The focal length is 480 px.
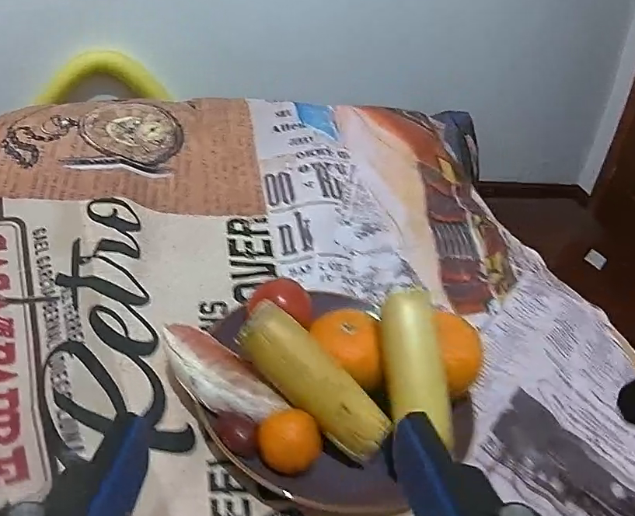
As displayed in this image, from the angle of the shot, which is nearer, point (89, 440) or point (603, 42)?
point (89, 440)

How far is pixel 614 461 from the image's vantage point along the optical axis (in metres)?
0.303

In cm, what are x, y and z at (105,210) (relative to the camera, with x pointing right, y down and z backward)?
(-19.9, -4.8, -41.9)

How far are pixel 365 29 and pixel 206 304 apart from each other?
47.97 inches

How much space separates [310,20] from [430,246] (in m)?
1.032

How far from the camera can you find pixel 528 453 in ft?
0.997

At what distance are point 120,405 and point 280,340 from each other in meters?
0.113

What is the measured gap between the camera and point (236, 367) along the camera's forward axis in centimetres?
27.4

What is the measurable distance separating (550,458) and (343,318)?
0.621 feet

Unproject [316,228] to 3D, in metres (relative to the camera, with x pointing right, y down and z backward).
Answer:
(-0.001, -0.029, -0.468)

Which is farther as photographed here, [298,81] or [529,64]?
[529,64]

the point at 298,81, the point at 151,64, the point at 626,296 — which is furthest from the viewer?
the point at 626,296

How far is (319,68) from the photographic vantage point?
1.358 m

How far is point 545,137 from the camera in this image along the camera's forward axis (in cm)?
185.1

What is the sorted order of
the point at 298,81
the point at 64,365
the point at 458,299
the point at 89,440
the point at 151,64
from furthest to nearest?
1. the point at 298,81
2. the point at 151,64
3. the point at 458,299
4. the point at 64,365
5. the point at 89,440

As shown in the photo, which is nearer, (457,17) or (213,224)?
(213,224)

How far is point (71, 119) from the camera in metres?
0.499

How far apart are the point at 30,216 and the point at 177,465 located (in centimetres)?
29.0

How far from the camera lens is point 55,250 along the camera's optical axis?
0.378 metres

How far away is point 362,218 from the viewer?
0.495 meters

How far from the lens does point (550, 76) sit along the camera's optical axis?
5.449 ft

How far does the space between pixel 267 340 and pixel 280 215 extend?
0.234 metres

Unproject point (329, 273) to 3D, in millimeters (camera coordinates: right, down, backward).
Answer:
(11, 14, -427)
